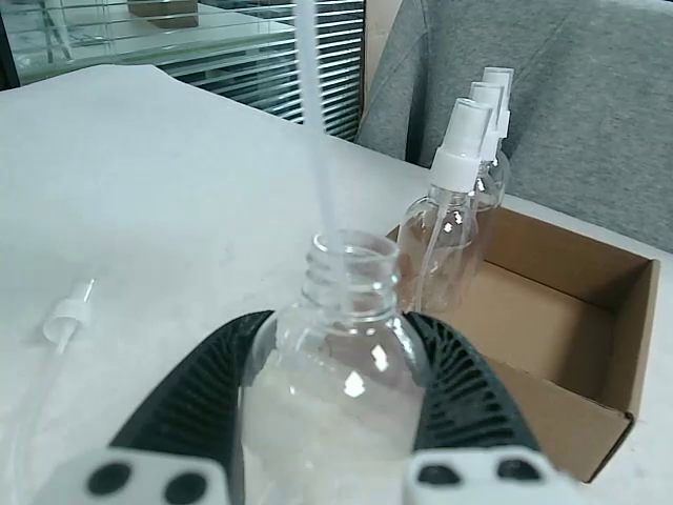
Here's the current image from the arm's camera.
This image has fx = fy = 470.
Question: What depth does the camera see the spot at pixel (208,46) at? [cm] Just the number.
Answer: 86.1

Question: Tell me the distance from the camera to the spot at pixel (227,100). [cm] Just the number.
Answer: 59.3

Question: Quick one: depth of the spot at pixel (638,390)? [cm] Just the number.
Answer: 20.9

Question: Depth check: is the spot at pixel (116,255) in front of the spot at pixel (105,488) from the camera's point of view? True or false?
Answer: false

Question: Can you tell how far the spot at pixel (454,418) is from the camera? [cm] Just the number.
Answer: 9.3

